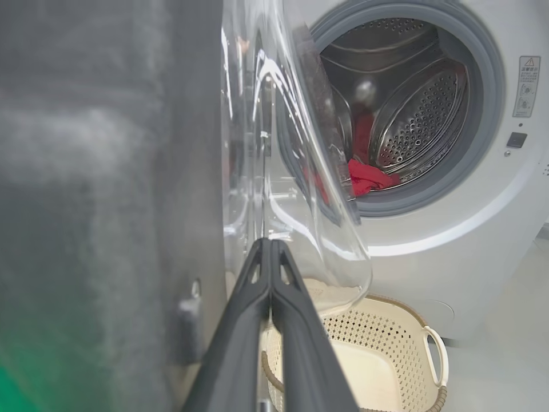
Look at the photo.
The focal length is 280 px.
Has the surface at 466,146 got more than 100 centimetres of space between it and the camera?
No.
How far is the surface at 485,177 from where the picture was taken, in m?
0.425 metres.
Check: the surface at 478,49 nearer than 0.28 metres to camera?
No.
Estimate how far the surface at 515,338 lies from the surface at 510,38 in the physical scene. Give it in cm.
77.1 centimetres.
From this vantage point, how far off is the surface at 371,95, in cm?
70.7 centimetres.
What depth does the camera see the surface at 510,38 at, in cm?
34.4 centimetres.
